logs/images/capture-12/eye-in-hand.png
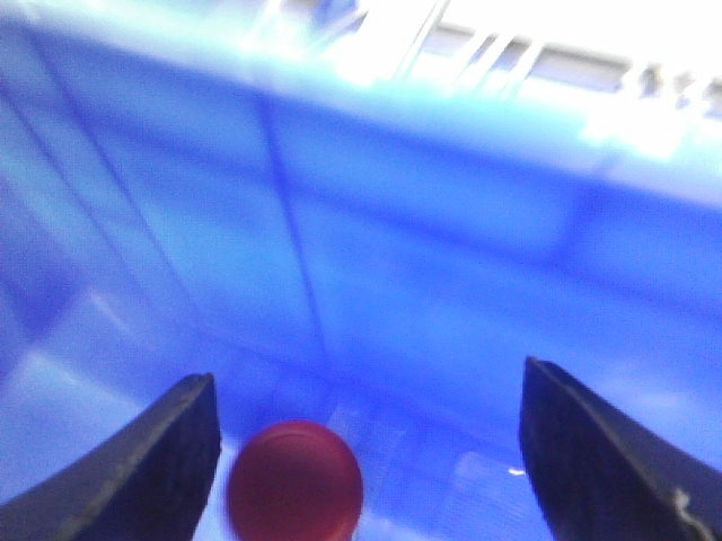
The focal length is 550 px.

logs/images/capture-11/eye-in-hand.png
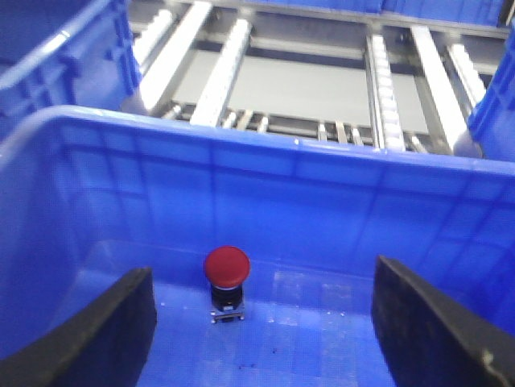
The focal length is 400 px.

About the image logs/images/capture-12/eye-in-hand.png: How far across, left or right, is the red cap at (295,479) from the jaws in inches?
0.8in to the left.
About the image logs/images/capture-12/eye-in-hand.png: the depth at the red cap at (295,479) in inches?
6.2in.
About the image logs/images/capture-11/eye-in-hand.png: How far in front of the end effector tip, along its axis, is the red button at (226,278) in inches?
7.0in.
